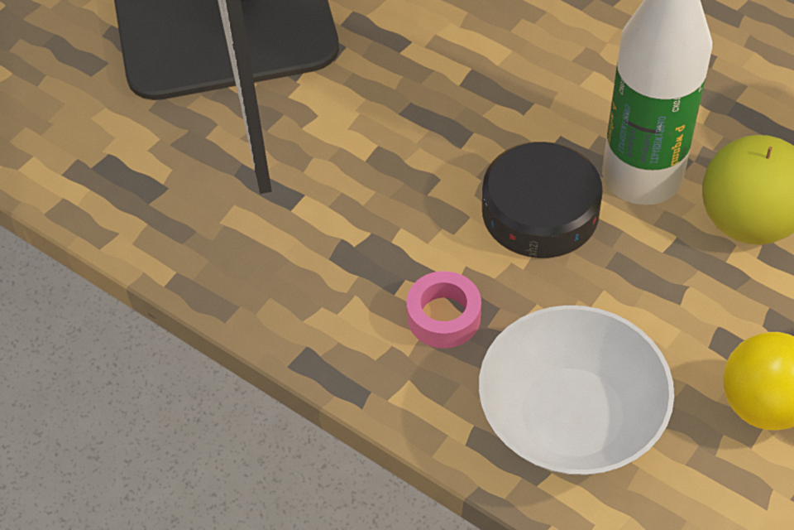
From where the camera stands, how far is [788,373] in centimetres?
88.3

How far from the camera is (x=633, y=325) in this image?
93.5 cm

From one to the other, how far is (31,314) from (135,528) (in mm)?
398

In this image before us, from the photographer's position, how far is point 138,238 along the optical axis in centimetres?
103.3

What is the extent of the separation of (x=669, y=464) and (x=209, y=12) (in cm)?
52.0

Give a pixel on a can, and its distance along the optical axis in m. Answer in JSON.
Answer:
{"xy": [541, 199], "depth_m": 0.999}

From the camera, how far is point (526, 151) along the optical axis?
1.024m

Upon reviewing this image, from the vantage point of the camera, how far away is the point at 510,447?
34.87 inches

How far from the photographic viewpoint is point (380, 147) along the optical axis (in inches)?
42.36

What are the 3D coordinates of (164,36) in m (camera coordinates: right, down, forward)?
(-0.186, -0.182, 1.135)

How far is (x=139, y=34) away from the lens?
1.138m

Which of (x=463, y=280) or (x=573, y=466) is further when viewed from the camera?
(x=463, y=280)

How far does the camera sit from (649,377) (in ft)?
3.045

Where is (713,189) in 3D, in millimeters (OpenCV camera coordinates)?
(218, -52, 982)

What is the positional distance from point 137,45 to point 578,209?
1.260 feet

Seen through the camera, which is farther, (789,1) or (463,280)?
(789,1)

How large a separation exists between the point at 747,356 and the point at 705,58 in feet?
0.643

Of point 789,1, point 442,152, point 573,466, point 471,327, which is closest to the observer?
point 573,466
